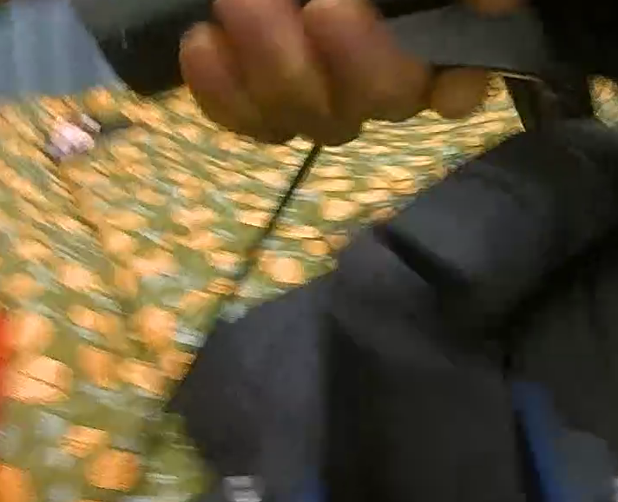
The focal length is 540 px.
- From the camera, how far is point [122, 376]?
A: 206 millimetres B: 115 millimetres C: 660 millimetres D: 369 millimetres
- D
- From the camera, how far is point [4, 353]?
A: 338 millimetres B: 656 millimetres
- A
- From the camera, how far is point [360, 79]?
A: 223 millimetres B: 103 millimetres C: 48 millimetres
- B
- From the camera, how far is point [75, 39]?
A: 1585 millimetres B: 1046 millimetres
- A
- From the camera, how far is point [10, 82]?
A: 3078 millimetres B: 1494 millimetres
- B
- From the camera, how far is point [121, 267]?
A: 241 millimetres B: 516 millimetres
- B
